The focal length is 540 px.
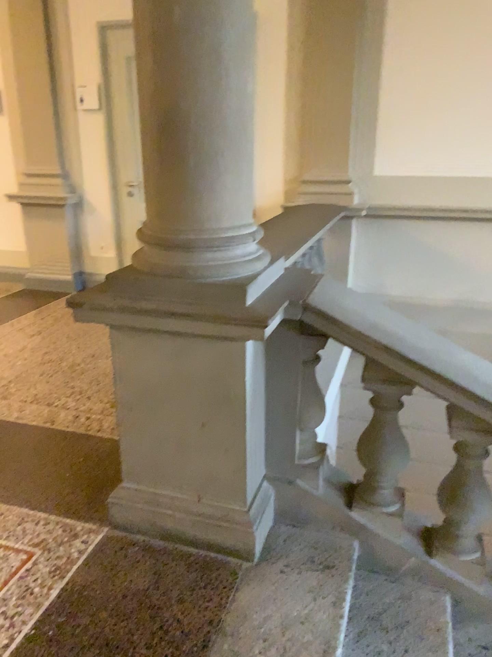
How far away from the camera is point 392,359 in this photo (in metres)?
1.71

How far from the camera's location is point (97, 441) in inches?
102

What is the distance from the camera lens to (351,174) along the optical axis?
4.15 metres

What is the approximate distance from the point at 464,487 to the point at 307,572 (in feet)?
2.01

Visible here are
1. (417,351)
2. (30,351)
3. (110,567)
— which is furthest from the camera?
(30,351)

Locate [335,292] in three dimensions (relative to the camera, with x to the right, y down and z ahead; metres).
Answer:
(0.31, -0.10, 1.86)

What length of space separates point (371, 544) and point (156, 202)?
4.70ft

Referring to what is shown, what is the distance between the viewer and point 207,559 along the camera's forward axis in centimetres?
187

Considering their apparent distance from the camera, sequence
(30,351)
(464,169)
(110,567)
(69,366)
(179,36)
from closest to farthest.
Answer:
(179,36) → (110,567) → (69,366) → (30,351) → (464,169)

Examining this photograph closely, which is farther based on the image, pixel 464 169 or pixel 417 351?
pixel 464 169

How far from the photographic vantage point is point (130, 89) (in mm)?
4484

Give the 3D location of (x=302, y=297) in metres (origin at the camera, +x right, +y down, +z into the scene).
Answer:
(0.19, -0.08, 1.82)

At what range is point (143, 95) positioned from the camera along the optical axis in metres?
1.62

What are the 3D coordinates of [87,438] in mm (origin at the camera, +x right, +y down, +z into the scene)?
(-760, 565, 2615)

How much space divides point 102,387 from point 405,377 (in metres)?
1.96

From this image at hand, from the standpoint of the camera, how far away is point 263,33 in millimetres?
4031

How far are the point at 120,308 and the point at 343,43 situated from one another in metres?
3.13

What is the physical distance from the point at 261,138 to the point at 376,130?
87 cm

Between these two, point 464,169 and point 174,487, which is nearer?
point 174,487

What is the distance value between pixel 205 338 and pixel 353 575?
39.9 inches

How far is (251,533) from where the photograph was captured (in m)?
1.87

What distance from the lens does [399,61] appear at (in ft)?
12.7
